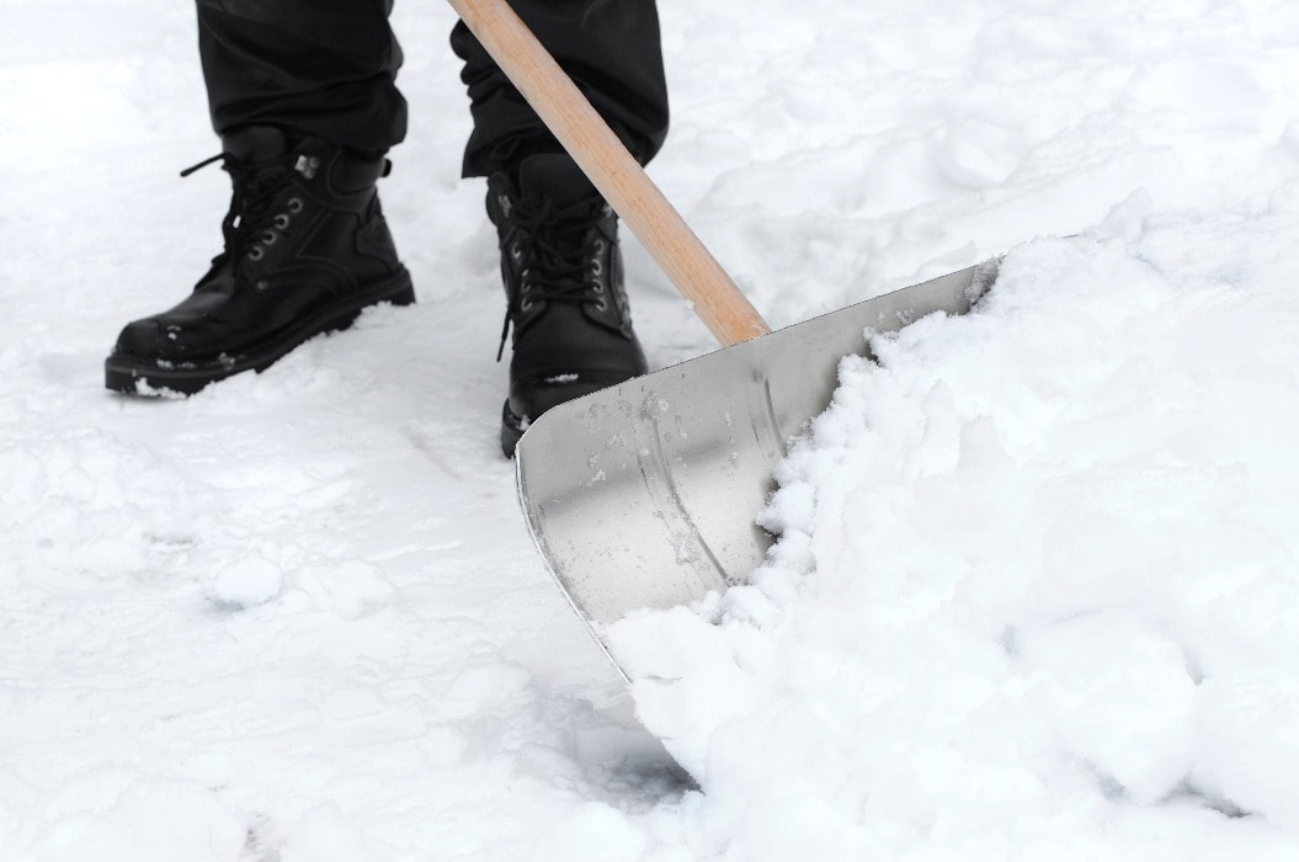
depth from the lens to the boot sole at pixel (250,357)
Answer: 2.14 m
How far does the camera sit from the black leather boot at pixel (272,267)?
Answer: 2.18 m
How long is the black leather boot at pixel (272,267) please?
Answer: 0.36 m
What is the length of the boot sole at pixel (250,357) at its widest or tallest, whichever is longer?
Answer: 0.32 m
